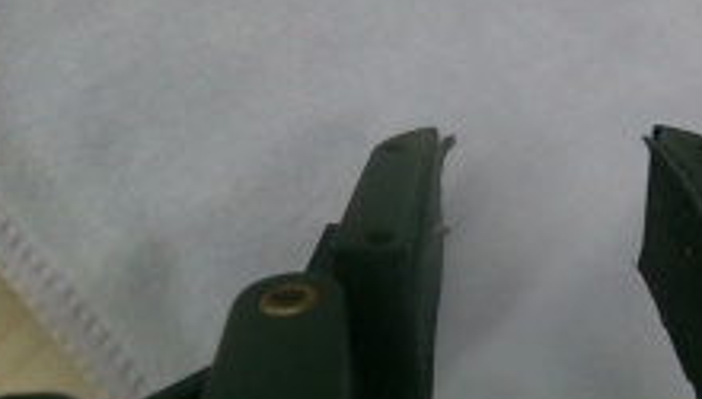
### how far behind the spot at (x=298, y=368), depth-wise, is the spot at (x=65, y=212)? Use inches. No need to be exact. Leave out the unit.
3

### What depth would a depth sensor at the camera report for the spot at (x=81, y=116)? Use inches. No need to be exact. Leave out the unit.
5

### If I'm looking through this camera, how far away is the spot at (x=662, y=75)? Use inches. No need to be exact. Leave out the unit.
6

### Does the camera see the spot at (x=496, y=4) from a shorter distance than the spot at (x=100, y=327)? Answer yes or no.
no

